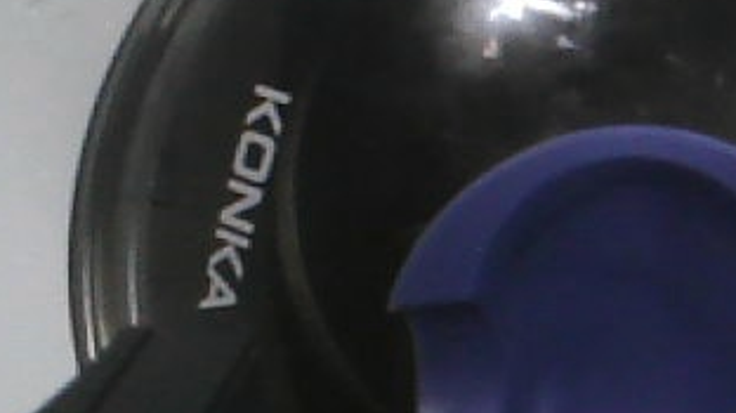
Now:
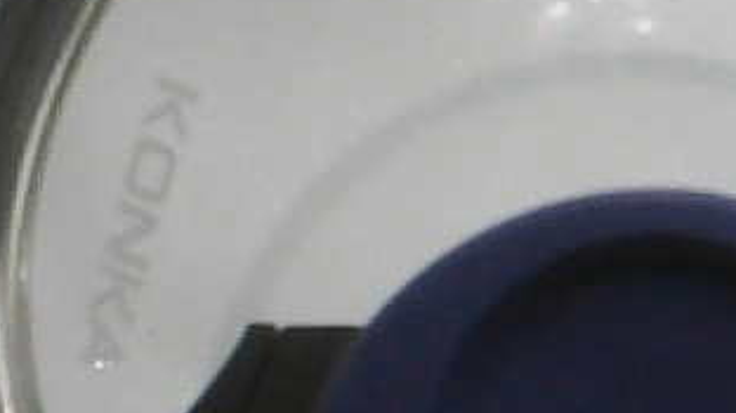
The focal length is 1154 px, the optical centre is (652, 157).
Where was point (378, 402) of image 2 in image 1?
on the gripper
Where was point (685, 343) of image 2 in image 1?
moved
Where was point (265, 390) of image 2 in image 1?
on the gripper
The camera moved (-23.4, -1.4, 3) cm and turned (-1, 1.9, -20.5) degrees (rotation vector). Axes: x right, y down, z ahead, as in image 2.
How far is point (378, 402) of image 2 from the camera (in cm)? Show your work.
In image 1: it moves with the camera, so can't triangulate
Depth by eye ≈ 9.1 cm
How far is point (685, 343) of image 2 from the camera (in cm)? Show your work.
In image 1: it moved, so can't triangulate
Depth by eye ≈ 9.4 cm
